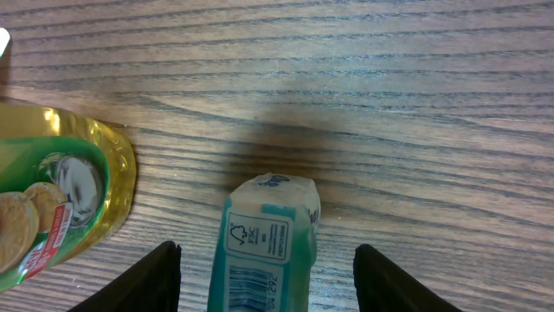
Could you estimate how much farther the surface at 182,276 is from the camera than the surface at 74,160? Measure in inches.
About 1.4 inches.
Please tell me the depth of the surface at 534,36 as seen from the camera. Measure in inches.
Roughly 4.4 inches.
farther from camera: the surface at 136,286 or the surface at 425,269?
The surface at 425,269 is farther.
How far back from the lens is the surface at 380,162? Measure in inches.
Estimated at 4.8 inches.
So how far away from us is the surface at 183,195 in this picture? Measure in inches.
Looks like 5.2 inches.
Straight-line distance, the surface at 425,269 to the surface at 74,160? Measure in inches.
I'd say 5.8 inches.
